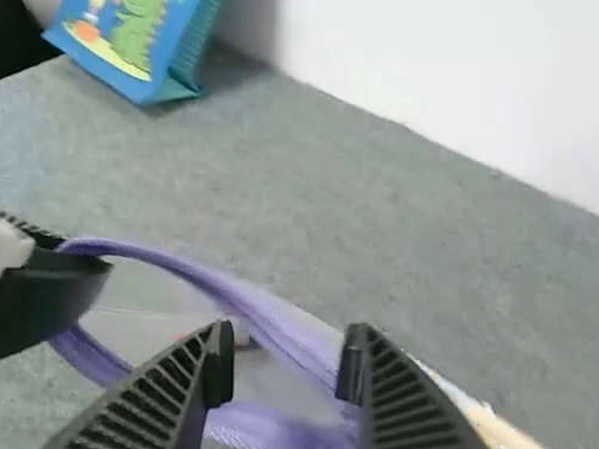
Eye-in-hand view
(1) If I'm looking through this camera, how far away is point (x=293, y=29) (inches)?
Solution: 23.1
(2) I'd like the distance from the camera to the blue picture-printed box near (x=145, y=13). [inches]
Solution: 21.2
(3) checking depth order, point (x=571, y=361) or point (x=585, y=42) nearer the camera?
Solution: point (x=571, y=361)
